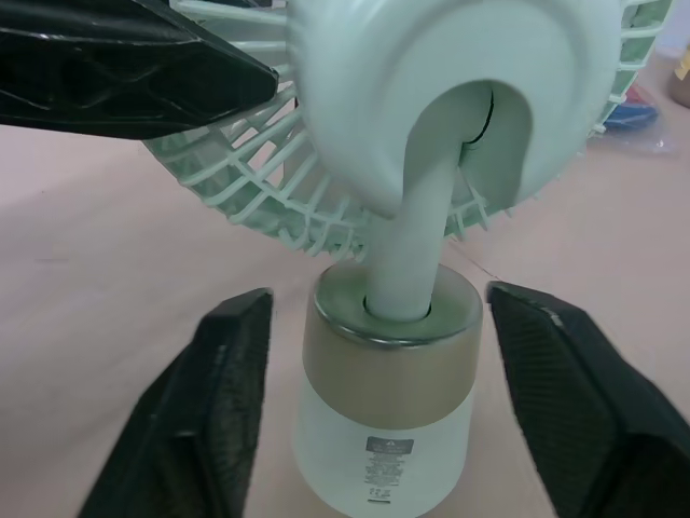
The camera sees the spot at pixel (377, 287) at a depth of 4.9 inches.
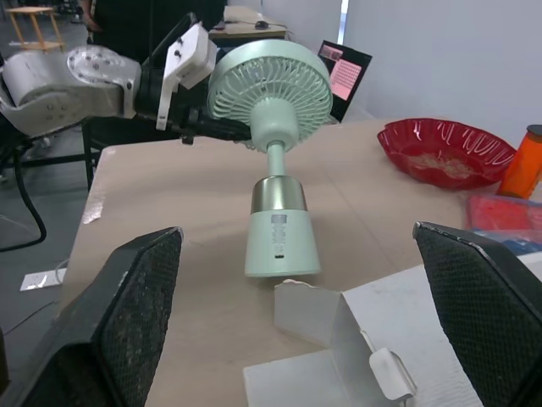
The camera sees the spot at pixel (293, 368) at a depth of 11.8 inches.
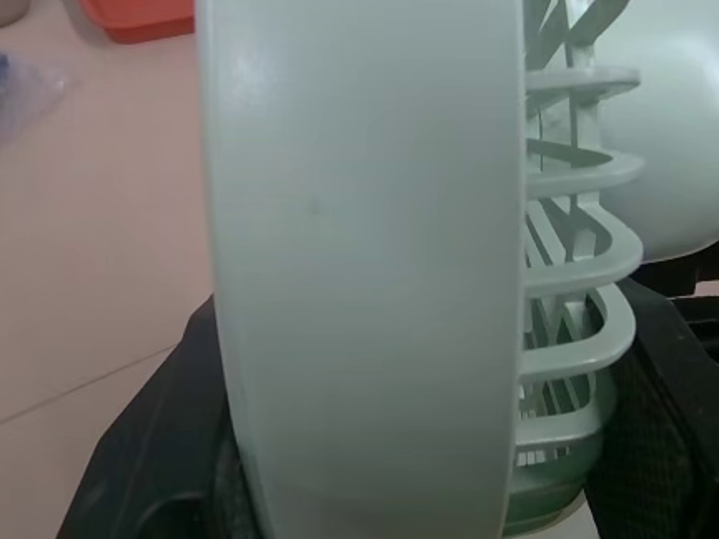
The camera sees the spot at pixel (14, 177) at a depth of 13.8 inches.
